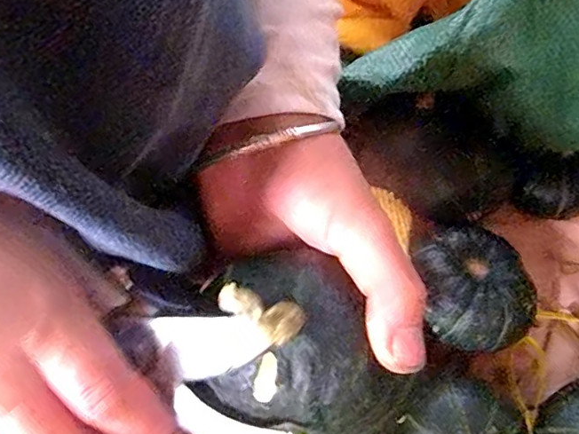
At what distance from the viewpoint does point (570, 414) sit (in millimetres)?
344

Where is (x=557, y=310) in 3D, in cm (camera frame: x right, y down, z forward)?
(22.6, 7.9, 42.5)

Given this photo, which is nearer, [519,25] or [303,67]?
[303,67]

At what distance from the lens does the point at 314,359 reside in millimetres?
182

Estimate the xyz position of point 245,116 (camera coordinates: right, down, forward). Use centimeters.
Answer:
(-1.7, -3.9, 20.9)

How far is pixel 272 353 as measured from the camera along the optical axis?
0.601ft

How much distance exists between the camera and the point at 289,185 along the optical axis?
203 millimetres

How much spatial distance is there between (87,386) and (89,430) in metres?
0.019

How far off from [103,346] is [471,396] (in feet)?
0.827

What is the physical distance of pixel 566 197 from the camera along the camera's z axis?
43.7cm

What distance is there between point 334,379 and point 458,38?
0.911 feet

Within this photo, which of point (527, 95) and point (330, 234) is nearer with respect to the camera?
point (330, 234)

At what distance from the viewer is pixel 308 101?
210 mm

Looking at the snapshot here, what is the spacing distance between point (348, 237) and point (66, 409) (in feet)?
0.364

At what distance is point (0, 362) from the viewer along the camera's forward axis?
0.566 ft

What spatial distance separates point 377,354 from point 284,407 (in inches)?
1.49

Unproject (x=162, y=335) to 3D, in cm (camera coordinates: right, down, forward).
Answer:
(-4.5, 4.2, 19.3)

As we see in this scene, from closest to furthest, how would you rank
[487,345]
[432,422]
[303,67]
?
[303,67] < [432,422] < [487,345]

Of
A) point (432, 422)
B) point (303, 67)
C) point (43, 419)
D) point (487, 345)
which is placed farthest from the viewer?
point (487, 345)

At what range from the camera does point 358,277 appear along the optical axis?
0.625 feet

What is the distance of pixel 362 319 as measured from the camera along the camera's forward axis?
188mm

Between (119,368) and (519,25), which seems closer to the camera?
(119,368)

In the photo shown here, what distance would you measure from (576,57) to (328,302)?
11.43 inches
